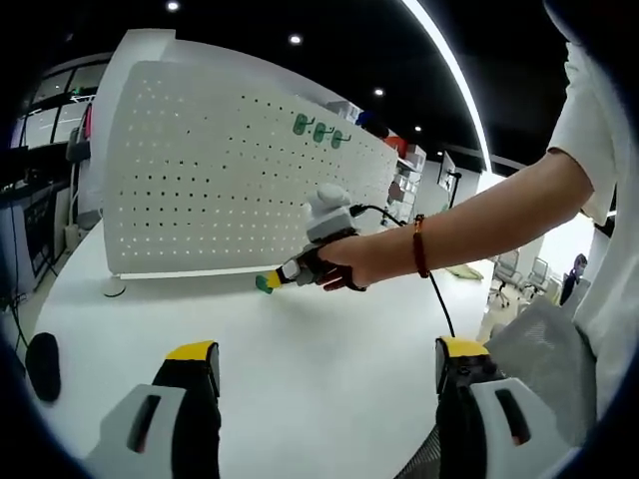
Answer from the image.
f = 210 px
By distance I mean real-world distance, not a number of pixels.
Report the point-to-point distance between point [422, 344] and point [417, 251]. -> 207 millimetres.
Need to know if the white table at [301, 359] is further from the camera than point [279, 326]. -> No.
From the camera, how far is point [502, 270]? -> 2606 millimetres.
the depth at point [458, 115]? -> 2722 millimetres.
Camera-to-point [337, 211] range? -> 285 millimetres.
